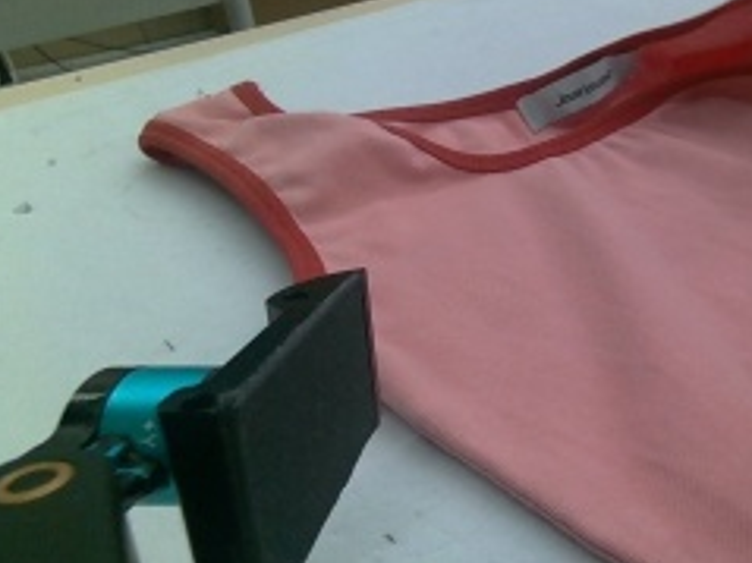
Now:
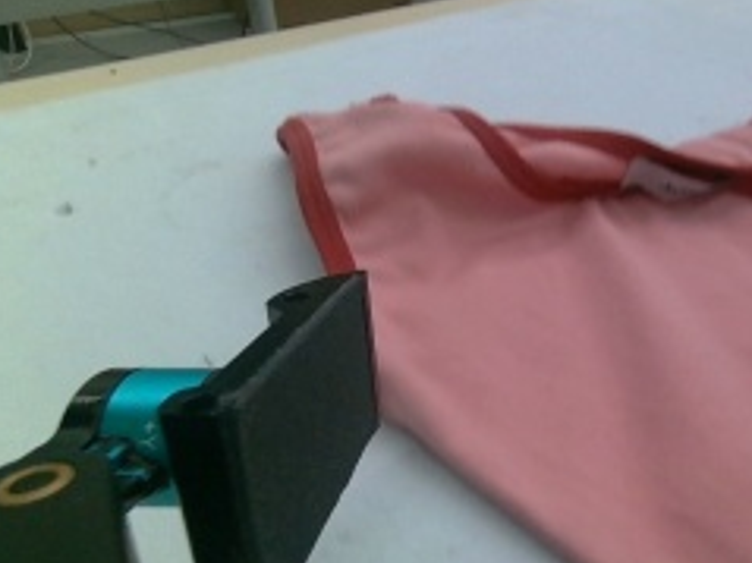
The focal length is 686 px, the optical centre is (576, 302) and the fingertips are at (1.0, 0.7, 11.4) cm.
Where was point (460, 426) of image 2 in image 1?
[425, 388]
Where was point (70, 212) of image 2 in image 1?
[29, 211]
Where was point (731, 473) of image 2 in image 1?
[707, 419]
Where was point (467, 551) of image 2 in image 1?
[434, 512]
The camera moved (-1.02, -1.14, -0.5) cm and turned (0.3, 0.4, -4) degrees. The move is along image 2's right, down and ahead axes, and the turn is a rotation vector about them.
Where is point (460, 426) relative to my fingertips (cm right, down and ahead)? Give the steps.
In image 1: (425, 388)
Lens distortion: small
Corrected for the turn = (425, 388) rotated by (-0.3, -0.4, 4) degrees = (414, 381)
Parallax in x = 414 − 460 = -46 px
Pixels from centre = 414 − 576 = -162 px
Depth = (focal length × move right − pixels from centre × move ahead) / parallax = (686 × (-1.02) − (-162) × (-0.5)) / (-46) = (-699.72 − 81) / (-46) = -780.72 / (-46) = 17.0 cm
Right of the camera = (x − centre x) × depth / focal length = (460 − 576) × 17.0 / 686 = -2.9 cm
Down from the camera = (y − centre y) × depth / focal length = (426 − 302) × 17.0 / 686 = 3.1 cm
Offset = (right, down, depth) − fingertips = (-2.9, 3.1, 17.0) − (1.0, 0.7, 11.4) = (-3.9, 2.4, 5.6) cm
Between the fingers? no
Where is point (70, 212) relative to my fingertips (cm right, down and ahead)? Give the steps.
In image 1: (29, 211)
Lens distortion: small
Corrected for the turn = (29, 211) rotated by (-0.3, -0.4, 4) degrees = (29, 176)
Parallax in x = 29 − 70 = -41 px
Pixels from centre = 29 − 576 = -547 px
Depth = (focal length × move right − pixels from centre × move ahead) / parallax = (686 × (-1.02) − (-547) × (-0.5)) / (-41) = (-699.72 − 273.5) / (-41) = -973.22 / (-41) = 23.7 cm
Right of the camera ≈ -17.7 cm
Down from the camera ≈ -3.2 cm
Offset = (right, down, depth) − fingertips = (-17.7, -3.2, 23.7) − (1.0, 0.7, 11.4) = (-18.7, -3.9, 12.3) cm
Between the fingers? no
